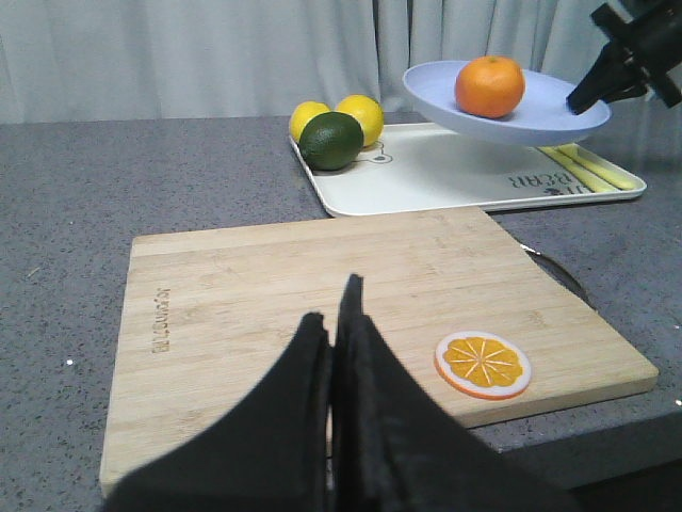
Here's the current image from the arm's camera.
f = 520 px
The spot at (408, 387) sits 3 in from the camera.
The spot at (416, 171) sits 25 in from the camera.
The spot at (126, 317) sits 14 in from the camera.
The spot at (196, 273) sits 16 in from the camera.
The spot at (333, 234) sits 18 in from the camera.
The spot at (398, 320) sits 14 in from the camera.
